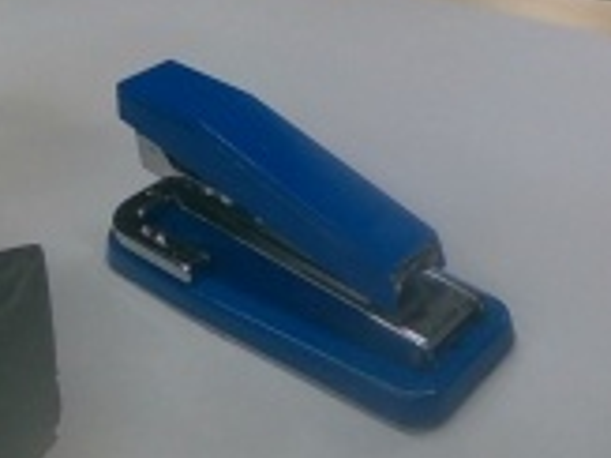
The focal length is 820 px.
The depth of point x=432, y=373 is 209 millimeters.
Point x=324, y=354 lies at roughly 220 millimeters from the camera.
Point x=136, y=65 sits 409 millimeters from the camera.
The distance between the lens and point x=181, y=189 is 260 millimeters.
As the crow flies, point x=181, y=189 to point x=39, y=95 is 161 millimeters.
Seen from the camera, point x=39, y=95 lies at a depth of 388 millimeters.
